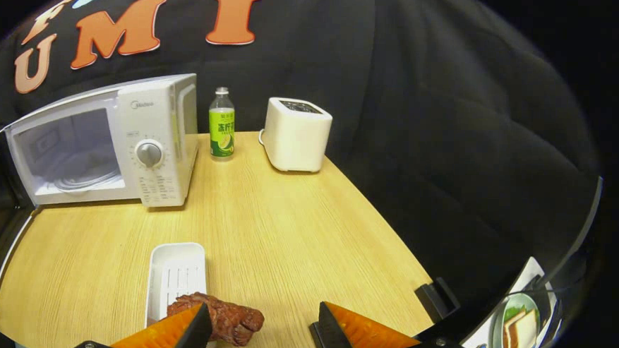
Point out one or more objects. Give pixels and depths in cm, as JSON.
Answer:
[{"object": "wooden table", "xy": [262, 231], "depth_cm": 30.9}, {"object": "white tray", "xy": [178, 274], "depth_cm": 20.2}]

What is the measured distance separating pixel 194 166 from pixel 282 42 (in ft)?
1.753

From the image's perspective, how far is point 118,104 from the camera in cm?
19.3

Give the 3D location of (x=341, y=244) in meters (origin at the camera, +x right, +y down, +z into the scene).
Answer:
(0.052, 0.117, 0.320)

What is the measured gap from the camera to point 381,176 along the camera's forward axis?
0.811m

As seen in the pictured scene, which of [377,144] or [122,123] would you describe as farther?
[377,144]

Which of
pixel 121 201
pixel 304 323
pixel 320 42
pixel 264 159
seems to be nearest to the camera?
pixel 304 323

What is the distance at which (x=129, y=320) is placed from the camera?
0.126 meters

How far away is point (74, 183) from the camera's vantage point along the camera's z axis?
9.59 inches

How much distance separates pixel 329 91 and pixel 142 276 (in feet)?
2.618

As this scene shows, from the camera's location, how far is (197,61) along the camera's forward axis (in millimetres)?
551

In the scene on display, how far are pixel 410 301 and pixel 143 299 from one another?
342 mm

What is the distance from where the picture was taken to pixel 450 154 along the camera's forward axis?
1.937 feet

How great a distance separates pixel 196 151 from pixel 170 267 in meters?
0.344

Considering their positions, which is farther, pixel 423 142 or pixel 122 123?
pixel 423 142

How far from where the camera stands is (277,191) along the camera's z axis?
414 mm

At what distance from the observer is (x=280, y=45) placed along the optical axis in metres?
0.617

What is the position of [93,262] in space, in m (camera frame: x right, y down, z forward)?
(-0.280, 0.122, 0.168)
